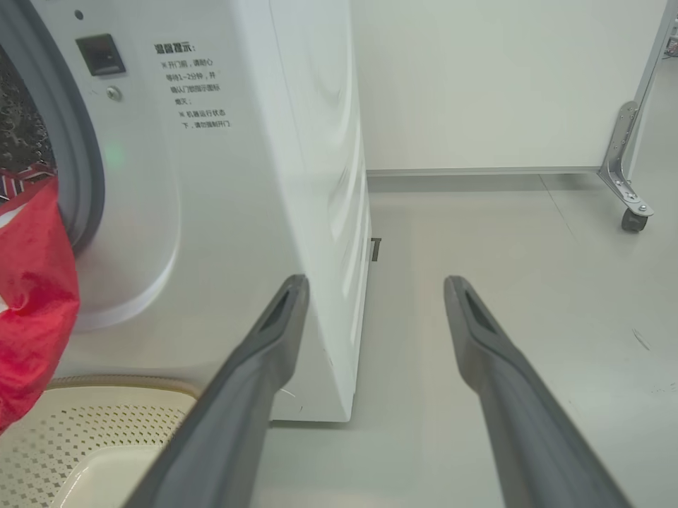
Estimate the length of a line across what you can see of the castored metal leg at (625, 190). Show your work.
Actual size: about 24.0 cm
Edge pixels: (616, 121), (631, 230)
Size in the image = sqrt((631 - 616)^2 + (230 - 121)^2) = 110 px
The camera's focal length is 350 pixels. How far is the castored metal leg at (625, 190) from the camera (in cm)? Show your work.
Depth = focal length * actual size / size in the image = 350 * 24.0 / 110 = 76.4 cm
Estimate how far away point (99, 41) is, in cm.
18.8
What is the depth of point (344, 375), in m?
0.418
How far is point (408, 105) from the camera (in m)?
0.754
